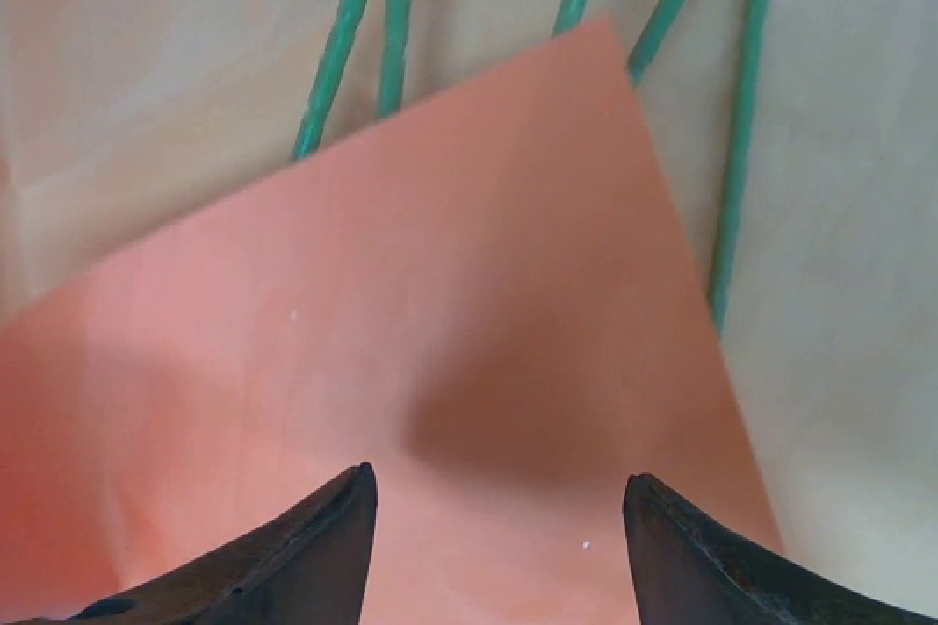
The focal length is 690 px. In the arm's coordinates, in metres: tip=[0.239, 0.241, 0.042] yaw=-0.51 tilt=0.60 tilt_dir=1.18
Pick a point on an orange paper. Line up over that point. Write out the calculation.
Orange paper: at (454, 302)
Spot straight below the gripper: (508, 442)
Offset right in the image ≈ -0.013 m
Offset up in the image ≈ 0.036 m
Image right, in the arm's axes = (cos(yaw), sin(yaw)) = (cos(-0.51), sin(-0.51)) = (0.873, -0.488)
Image up, in the arm's axes = (-sin(yaw), cos(yaw)) = (0.488, 0.873)
Move = offset right × image right + offset up × image up = -0.013 × (0.873, -0.488) + 0.036 × (0.488, 0.873) = (0.006, 0.038) m
New position = tip + move = (0.239, 0.241) + (0.006, 0.038) = (0.245, 0.279) m
Distance to move = √(0.006² + 0.038²) = 0.038 m
Lined up already (within 0.02 m)? 0.038 ≥ 0.02, so no
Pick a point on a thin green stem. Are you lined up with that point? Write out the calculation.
Thin green stem: at (339, 39)
Spot straight below the gripper: (508, 442)
Offset right in the image ≈ -0.037 m
Offset up in the image ≈ 0.094 m
Image right, in the arm's axes = (cos(yaw), sin(yaw)) = (cos(-0.51), sin(-0.51)) = (0.873, -0.488)
Image up, in the arm's axes = (-sin(yaw), cos(yaw)) = (0.488, 0.873)
Move = offset right × image right + offset up × image up = -0.037 × (0.873, -0.488) + 0.094 × (0.488, 0.873) = (0.014, 0.100) m
New position = tip + move = (0.239, 0.241) + (0.014, 0.100) = (0.253, 0.341) m
Distance to move = √(0.014² + 0.100²) = 0.101 m
Lined up (within 0.02 m)? 0.101 ≥ 0.02, so no
